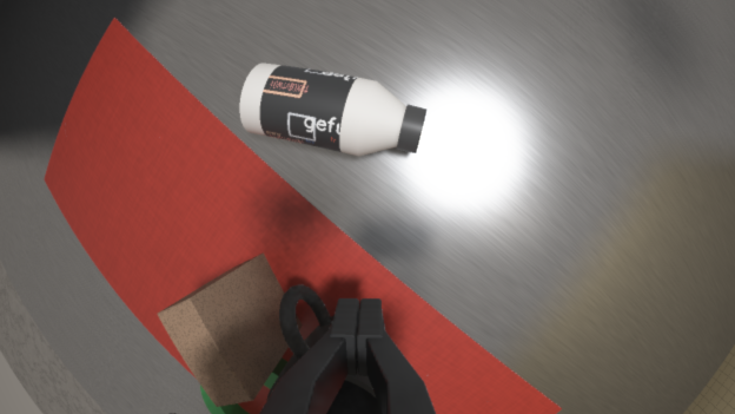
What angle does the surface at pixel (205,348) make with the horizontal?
0 deg
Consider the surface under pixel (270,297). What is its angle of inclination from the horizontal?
90 deg
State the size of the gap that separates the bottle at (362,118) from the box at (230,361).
9 cm
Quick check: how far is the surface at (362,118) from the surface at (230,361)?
16 cm
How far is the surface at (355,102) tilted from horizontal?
12 deg
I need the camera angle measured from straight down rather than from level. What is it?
9 deg
